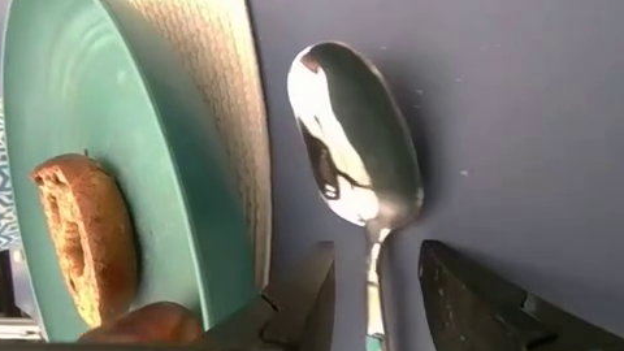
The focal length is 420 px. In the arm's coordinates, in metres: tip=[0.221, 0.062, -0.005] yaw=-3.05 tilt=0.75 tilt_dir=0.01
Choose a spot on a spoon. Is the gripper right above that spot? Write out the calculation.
Spoon: pixel (350, 118)
Spot straight below the gripper: (378, 255)
Gap right in the picture ≈ -0.002 m
Gap up in the picture ≈ 0.036 m
Picture right, in the arm's axes = (cos(yaw), sin(yaw)) = (cos(-3.05), sin(-3.05)) = (-0.996, -0.091)
Picture up, in the arm's axes = (-sin(yaw), cos(yaw)) = (0.091, -0.996)
Move = gap right × picture right + gap up × picture up = -0.002 × (-0.996, -0.091) + 0.036 × (0.091, -0.996) = (0.005, -0.036) m
Target = tip + move = (0.221, 0.062) + (0.005, -0.036) = (0.226, 0.026) m
Length of the move = √(0.005² + (-0.036)²) = 0.036 m
Lined up (within 0.02 m)? 0.036 ≥ 0.02, so no
